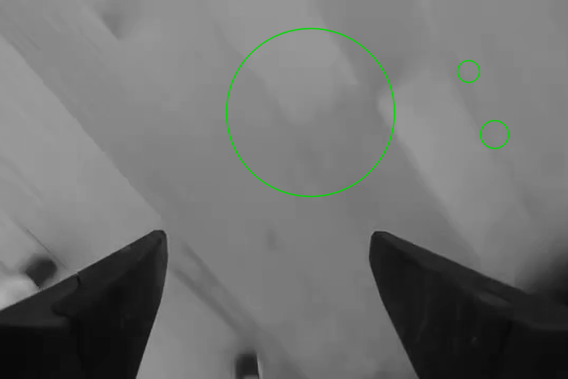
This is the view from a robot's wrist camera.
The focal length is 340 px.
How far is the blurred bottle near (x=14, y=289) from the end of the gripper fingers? roughly 7.6 inches
